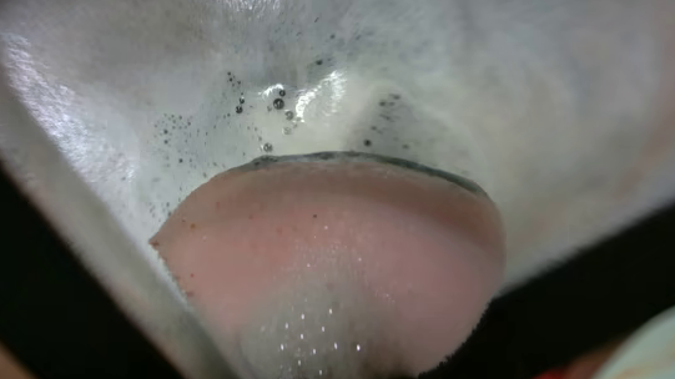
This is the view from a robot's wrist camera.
From the camera, how far is the point at column 670, row 352?
Options: 124 millimetres | 177 millimetres
-> 177 millimetres
Compute the depth of the point at column 663, row 130 in camera coordinates.
Options: 32 millimetres | 89 millimetres | 54 millimetres | 147 millimetres
-> 147 millimetres
Along the viewing direction, how far away is the point at column 95, row 353?
Options: 61 millimetres | 294 millimetres | 28 millimetres | 134 millimetres
-> 134 millimetres
Please tell me the depth of the point at column 585, row 5 as seen from the camera.
Options: 62 millimetres | 132 millimetres
-> 132 millimetres
For this image, determine the depth of the point at column 79, row 335.
Options: 42 millimetres | 132 millimetres | 62 millimetres | 90 millimetres
-> 132 millimetres
how far away is the point at column 517, row 109 from the camera in this shot
Options: 596 millimetres | 140 millimetres | 289 millimetres | 68 millimetres
-> 140 millimetres
Along the viewing direction, how far away is the point at column 515, row 38?
Options: 228 millimetres | 78 millimetres | 133 millimetres
-> 133 millimetres
dist the point at column 79, row 335 to the point at column 515, row 38?
Options: 174 millimetres | 25 millimetres | 48 millimetres | 91 millimetres
-> 174 millimetres
